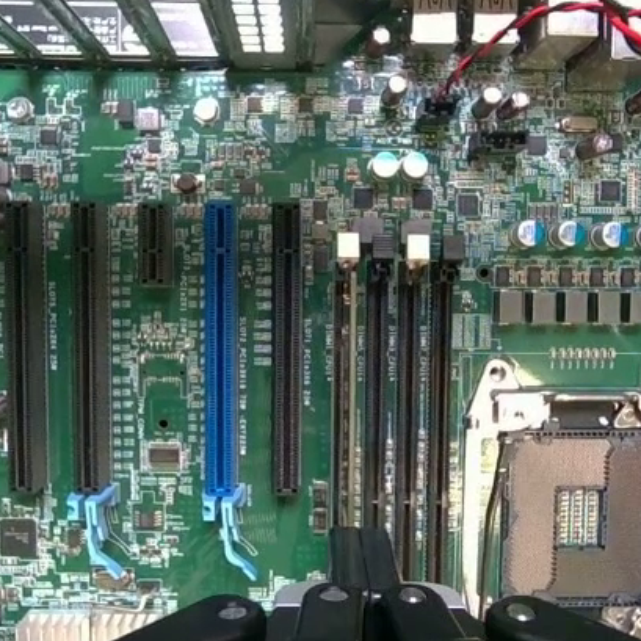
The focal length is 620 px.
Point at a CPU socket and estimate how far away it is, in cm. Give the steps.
Pixel: (582, 503)
Opposite edges: (575, 602), (581, 431)
Span in the image = √((581 - 575)² + (602 - 431)²) = 171 px
Physical span ≈ 5.7 cm
Distance from the camera = focal length · physical span / span in the image = 620 · 5.7 / 171 = 20.7 cm
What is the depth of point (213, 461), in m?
0.193
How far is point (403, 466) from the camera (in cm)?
20.1
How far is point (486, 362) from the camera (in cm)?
20.1
